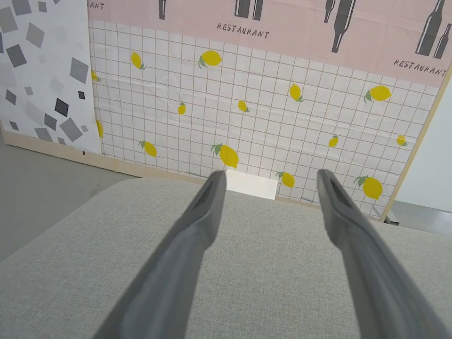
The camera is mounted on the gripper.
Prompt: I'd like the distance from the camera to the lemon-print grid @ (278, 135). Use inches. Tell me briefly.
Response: From the lens, the lemon-print grid @ (278, 135) is about 34.3 in away.

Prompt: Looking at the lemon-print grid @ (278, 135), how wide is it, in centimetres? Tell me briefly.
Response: The width across the lemon-print grid @ (278, 135) works out to 44.8 cm.

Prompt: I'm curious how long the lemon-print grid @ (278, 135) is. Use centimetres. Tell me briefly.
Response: The real-world length of the lemon-print grid @ (278, 135) comes to approximately 120.4 cm.

